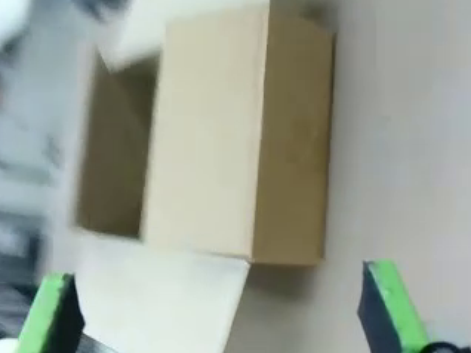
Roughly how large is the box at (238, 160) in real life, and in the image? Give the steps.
Actual size: about 23.9 cm
Endpoints: (231, 256), (250, 7)
Size in the image = sqrt((250 - 231)^2 + (256 - 7)^2) = 250 px
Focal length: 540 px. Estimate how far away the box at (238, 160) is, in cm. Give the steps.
Distance = focal length * actual size / size in the image = 540 * 23.9 / 250 = 51.6 cm
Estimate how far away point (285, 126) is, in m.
0.509
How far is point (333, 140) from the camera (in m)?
0.548
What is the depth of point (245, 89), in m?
0.501
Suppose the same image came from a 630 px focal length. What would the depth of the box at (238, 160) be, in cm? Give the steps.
Distance = focal length * actual size / size in the image = 630 * 23.9 / 250 = 60.2 cm
